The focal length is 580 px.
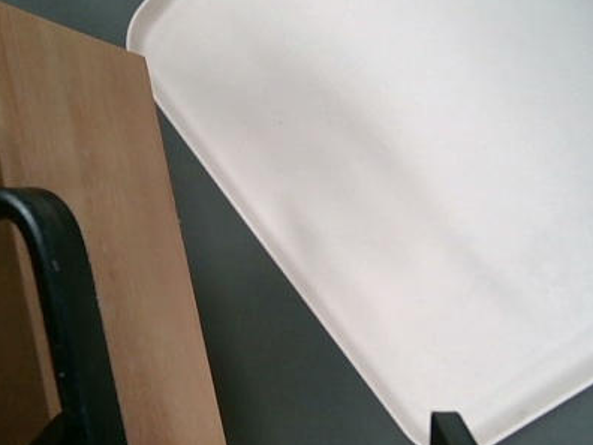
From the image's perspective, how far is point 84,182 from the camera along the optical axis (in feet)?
0.66

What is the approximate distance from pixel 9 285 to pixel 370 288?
26.1 centimetres

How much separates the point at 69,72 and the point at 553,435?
0.33 meters

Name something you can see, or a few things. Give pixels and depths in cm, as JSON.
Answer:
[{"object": "cream tray", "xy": [446, 134], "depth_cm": 35.8}, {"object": "handle", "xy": [72, 346], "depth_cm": 12.6}]

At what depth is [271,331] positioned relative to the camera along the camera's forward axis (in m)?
0.41

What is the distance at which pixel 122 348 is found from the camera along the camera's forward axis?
0.629 feet

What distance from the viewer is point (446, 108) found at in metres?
0.36

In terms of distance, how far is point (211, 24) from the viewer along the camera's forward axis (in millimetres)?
413

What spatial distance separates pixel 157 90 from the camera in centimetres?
43.3

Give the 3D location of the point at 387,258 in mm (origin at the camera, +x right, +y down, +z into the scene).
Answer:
(59, 23, 377)

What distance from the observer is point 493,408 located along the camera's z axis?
0.36m

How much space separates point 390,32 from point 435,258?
146 mm

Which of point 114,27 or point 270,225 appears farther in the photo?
point 114,27

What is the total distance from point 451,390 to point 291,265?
0.436ft

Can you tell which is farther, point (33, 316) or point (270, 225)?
point (270, 225)

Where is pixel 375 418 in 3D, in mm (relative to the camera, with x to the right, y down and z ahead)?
(53, 133, 390)

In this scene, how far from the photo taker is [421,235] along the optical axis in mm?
368

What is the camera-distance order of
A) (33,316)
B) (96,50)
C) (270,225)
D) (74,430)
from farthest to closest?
(270,225)
(96,50)
(33,316)
(74,430)
